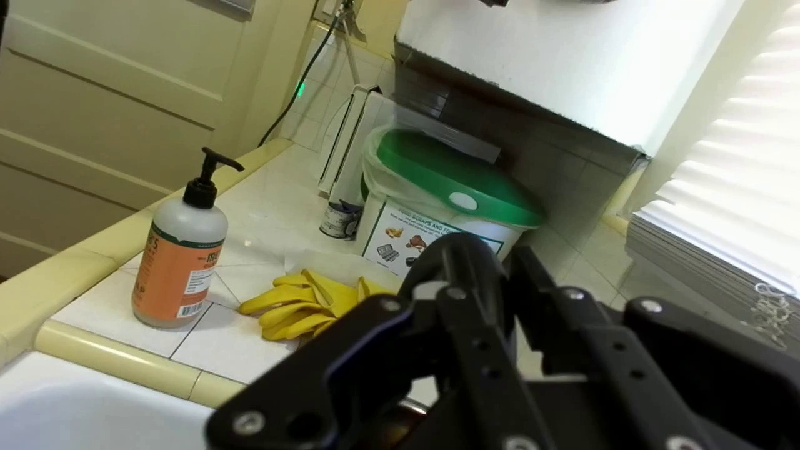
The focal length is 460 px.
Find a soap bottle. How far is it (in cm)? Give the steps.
Pixel: (181, 255)
Opposite edges: (157, 327), (213, 151)
Size in the image = sqrt((213 - 157)**2 + (327 - 151)**2) = 185 px
True size ~ 18.0 cm
Depth = focal length * true size / size in the image = 460 * 18.0 / 185 = 44.8 cm
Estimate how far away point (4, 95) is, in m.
1.451
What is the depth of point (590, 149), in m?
0.656
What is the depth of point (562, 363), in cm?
11.6
